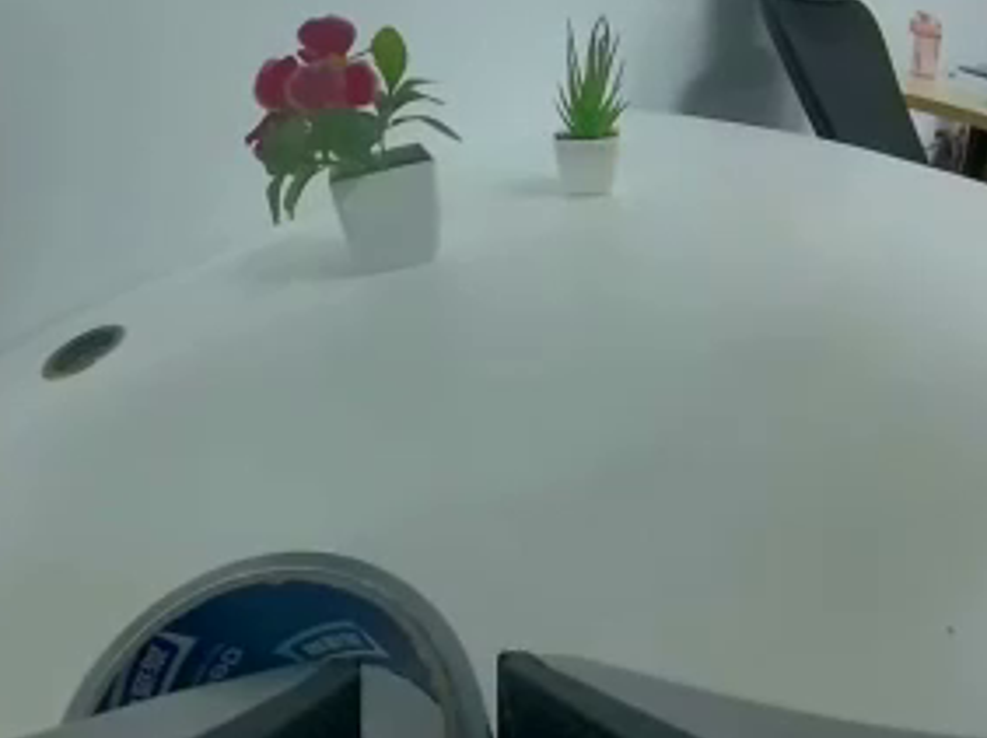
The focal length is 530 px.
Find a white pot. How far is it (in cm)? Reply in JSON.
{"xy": [390, 211], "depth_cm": 31.6}
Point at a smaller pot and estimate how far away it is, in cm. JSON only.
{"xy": [589, 166], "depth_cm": 37.5}
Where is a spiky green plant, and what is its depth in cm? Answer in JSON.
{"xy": [589, 75], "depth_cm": 35.0}
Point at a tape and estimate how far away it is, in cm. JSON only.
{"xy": [232, 652], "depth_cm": 11.7}
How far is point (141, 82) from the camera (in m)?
0.360
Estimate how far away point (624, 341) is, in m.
0.241
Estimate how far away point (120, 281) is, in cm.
42.6
